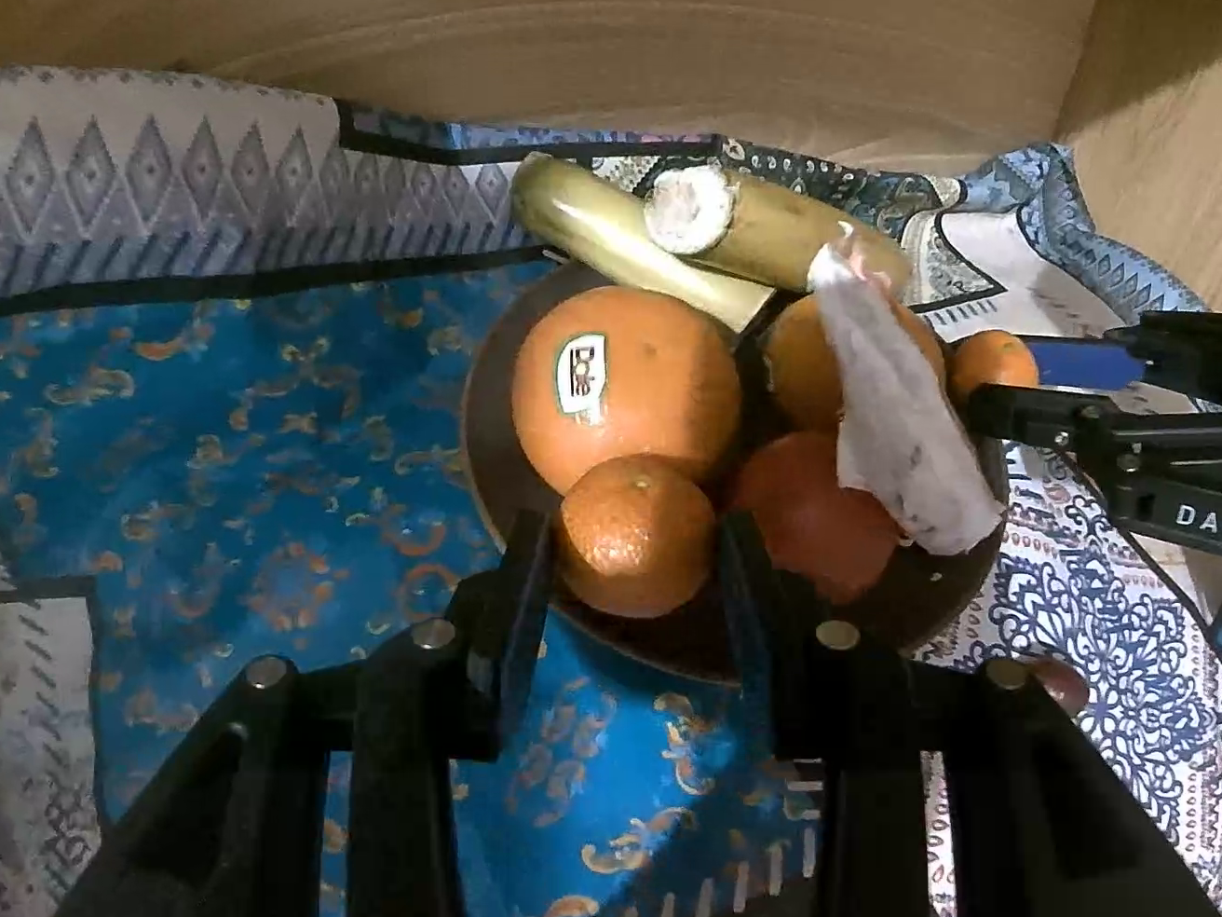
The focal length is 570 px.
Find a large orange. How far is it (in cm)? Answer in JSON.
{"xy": [618, 370], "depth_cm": 14.2}
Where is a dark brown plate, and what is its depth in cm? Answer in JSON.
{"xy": [918, 593], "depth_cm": 14.9}
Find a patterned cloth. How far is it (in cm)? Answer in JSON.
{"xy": [603, 812], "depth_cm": 11.5}
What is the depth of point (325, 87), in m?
0.192
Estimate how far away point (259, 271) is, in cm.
13.9
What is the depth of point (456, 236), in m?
0.224
